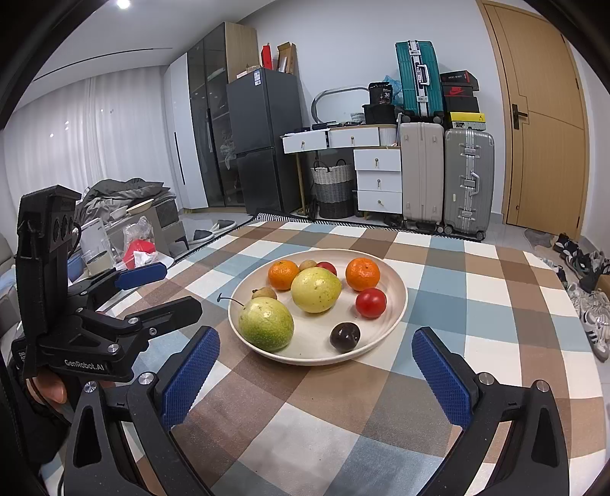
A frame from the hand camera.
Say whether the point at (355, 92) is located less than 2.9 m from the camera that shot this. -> yes
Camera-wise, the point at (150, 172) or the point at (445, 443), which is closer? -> the point at (445, 443)
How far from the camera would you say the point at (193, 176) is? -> Looks like 2.79 m.
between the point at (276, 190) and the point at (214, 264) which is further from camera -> I'd go with the point at (276, 190).
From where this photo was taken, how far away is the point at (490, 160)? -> I'd estimate 1.08 m.
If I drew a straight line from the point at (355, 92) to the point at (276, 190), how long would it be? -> It comes to 1.26 m.
